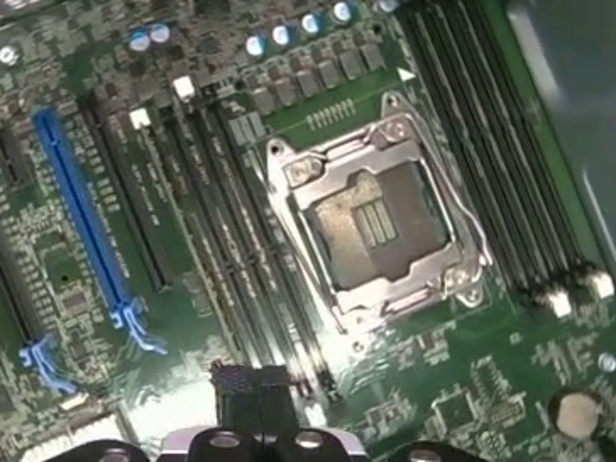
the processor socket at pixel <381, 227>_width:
7.6 centimetres
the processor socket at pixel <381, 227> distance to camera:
30.0 centimetres
